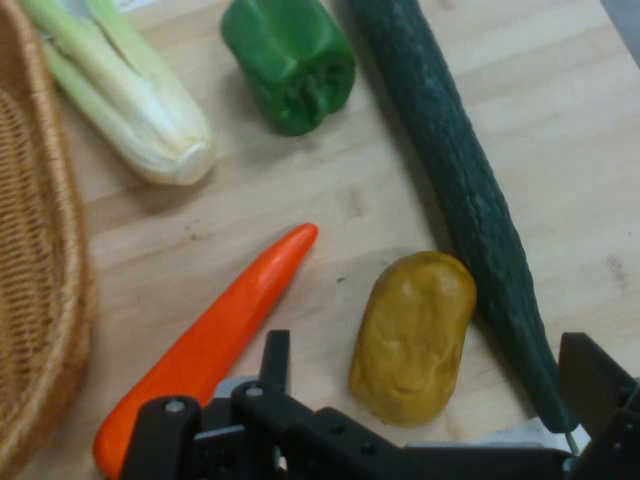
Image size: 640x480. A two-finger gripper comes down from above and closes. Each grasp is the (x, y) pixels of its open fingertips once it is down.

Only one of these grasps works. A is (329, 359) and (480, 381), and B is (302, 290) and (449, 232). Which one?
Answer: A

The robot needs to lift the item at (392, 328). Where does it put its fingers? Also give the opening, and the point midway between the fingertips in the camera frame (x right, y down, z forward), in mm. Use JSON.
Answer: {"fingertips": [[344, 318], [480, 359]], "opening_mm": 75, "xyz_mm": [49, 53, 328]}

